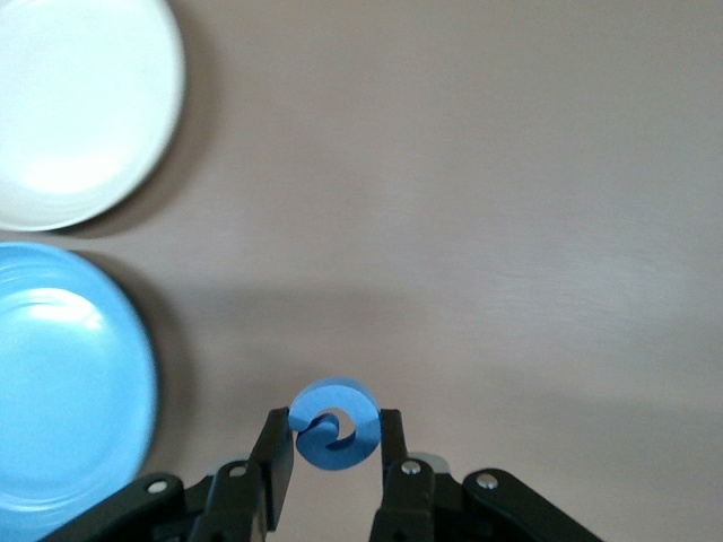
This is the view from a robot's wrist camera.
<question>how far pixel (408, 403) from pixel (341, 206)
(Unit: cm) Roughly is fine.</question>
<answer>About 14 cm, straight-line.</answer>
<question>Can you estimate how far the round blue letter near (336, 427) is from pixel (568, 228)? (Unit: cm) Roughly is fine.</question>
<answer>About 21 cm, straight-line.</answer>
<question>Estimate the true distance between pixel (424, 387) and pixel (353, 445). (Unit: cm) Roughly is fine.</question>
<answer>About 15 cm.</answer>
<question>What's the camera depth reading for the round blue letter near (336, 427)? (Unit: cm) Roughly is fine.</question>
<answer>Around 15 cm.</answer>
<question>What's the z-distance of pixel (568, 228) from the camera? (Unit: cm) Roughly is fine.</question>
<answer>28 cm from the camera.</answer>
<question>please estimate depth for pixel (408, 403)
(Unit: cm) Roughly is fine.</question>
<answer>29 cm, roughly.</answer>
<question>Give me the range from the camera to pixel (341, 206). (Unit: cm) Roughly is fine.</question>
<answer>It's 30 cm away.</answer>
